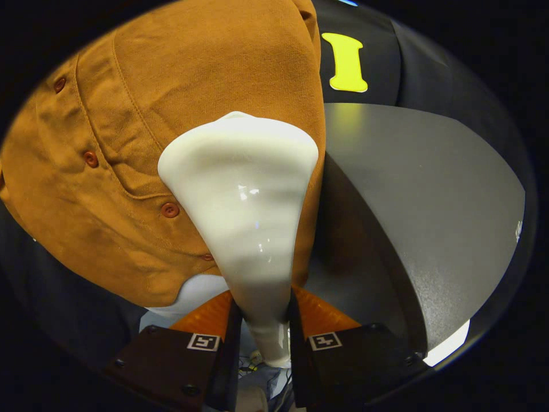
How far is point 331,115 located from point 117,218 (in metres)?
0.254

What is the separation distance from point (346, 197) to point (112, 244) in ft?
0.720

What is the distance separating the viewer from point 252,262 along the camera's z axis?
0.337 ft

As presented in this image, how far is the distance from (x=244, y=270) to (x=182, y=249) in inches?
3.27

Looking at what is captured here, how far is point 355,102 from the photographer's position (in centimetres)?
59.6

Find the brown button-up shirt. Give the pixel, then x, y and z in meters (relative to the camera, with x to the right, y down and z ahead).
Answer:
(135, 148), at (-0.089, -0.044, 0.092)

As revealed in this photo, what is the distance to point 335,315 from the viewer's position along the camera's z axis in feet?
0.300

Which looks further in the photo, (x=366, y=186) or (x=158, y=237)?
(x=158, y=237)

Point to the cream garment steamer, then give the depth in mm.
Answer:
(244, 194), 100 mm

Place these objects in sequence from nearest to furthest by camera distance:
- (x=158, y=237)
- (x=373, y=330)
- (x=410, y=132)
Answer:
(x=373, y=330), (x=158, y=237), (x=410, y=132)

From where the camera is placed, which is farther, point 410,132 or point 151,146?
point 410,132

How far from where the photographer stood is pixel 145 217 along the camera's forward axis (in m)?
0.126

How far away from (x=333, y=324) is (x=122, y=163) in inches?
7.02

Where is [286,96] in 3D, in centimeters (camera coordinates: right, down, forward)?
(0.9, -8.0, 10.0)

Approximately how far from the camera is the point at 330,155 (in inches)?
5.46

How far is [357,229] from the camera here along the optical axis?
0.124m

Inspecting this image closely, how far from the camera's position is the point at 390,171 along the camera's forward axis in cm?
12.3

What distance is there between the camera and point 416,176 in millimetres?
118

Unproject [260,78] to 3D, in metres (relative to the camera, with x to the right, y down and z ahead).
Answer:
(-0.007, -0.089, 0.088)
